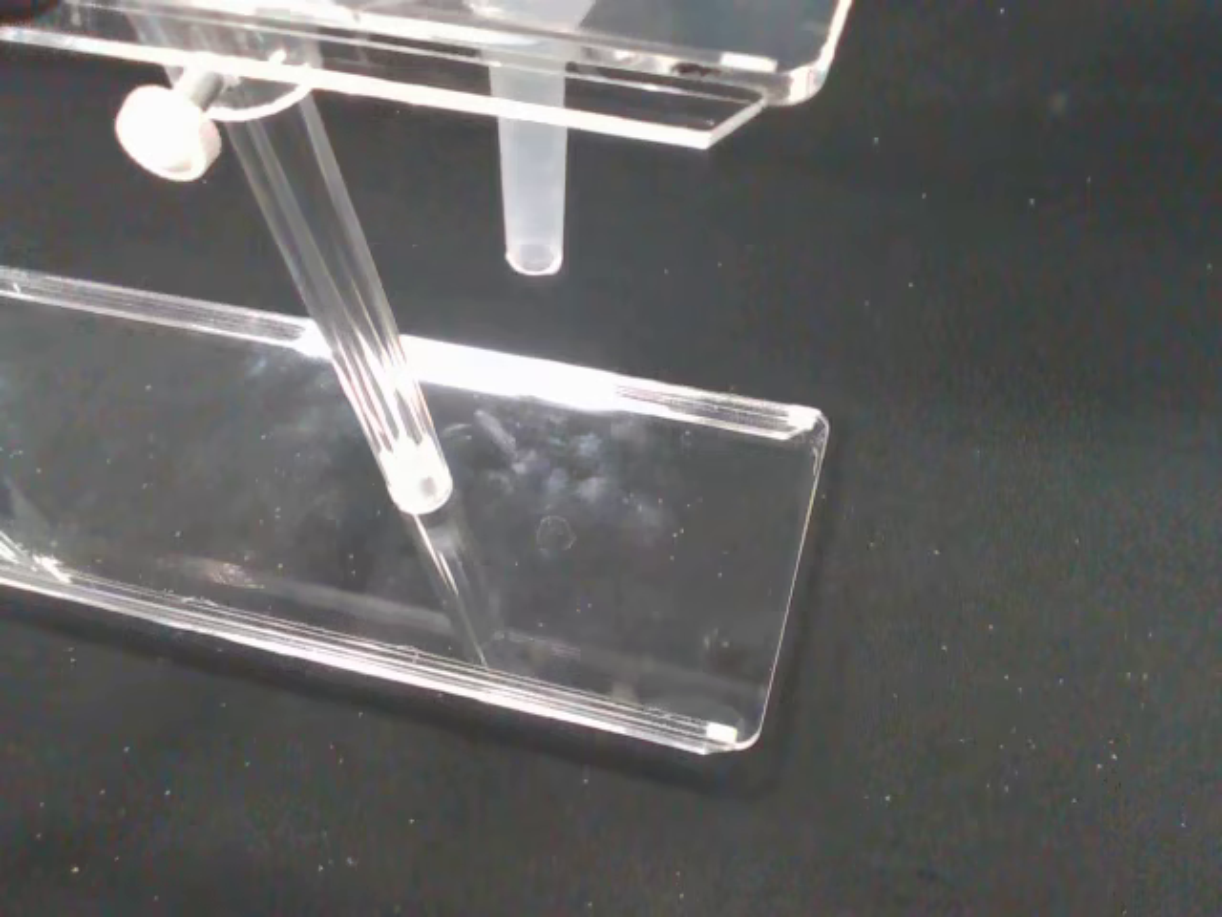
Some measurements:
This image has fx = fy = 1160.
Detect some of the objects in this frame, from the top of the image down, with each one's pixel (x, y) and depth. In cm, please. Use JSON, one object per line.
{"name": "white plastic screw", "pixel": [168, 132], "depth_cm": 16.4}
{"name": "translucent plastic tube", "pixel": [291, 169], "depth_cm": 19.9}
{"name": "clear acrylic stand", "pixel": [335, 488], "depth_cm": 30.9}

